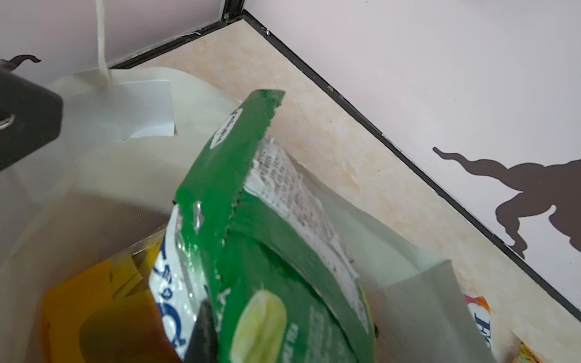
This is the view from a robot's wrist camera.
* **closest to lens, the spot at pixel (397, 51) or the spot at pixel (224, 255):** spot at pixel (224, 255)
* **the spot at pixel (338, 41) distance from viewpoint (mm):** 561
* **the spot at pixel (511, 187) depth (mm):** 551
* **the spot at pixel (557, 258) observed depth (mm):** 572
